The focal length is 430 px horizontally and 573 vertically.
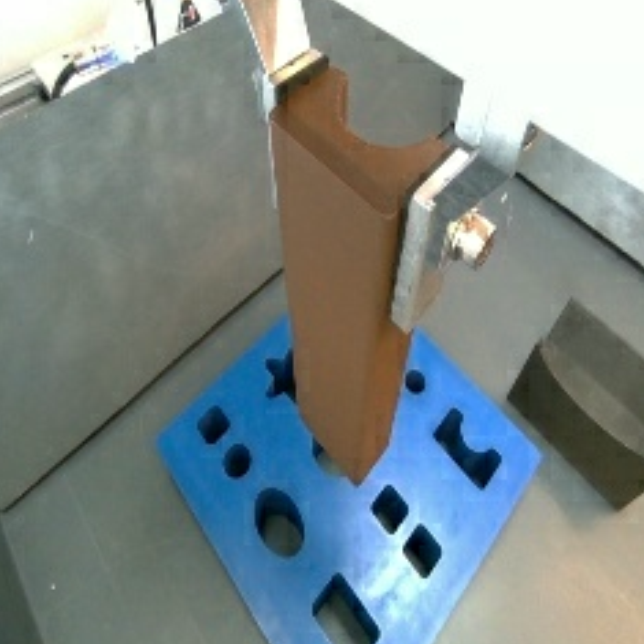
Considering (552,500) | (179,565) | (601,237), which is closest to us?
(179,565)

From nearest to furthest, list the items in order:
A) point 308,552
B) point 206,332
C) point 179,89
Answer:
point 308,552 → point 179,89 → point 206,332

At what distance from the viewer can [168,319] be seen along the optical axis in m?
0.43

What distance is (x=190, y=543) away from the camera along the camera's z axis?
36.3cm

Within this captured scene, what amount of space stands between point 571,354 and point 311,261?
39.9cm

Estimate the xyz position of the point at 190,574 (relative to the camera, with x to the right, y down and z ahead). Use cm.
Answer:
(-10.9, 15.7, 35.2)

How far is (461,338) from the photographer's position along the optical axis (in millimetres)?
464

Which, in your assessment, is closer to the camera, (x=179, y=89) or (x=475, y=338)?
(x=179, y=89)

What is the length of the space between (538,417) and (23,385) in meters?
0.46

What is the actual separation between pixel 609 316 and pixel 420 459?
29.2 cm

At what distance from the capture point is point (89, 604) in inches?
13.41

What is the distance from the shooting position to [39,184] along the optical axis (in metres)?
0.34

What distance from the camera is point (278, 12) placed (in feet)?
0.41

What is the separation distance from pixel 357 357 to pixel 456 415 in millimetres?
250

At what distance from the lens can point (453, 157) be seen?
11.6 cm

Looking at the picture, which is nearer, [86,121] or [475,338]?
[86,121]

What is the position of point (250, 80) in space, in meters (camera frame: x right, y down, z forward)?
(-0.076, -0.193, 0.458)

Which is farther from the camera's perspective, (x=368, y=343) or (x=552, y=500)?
(x=552, y=500)

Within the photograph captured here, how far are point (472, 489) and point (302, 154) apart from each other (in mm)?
283

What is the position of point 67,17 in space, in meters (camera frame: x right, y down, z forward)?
(-0.404, -0.362, 0.680)

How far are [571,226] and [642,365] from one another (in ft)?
0.61

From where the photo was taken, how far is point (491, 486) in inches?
13.34

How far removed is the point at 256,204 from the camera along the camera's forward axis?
0.47 meters
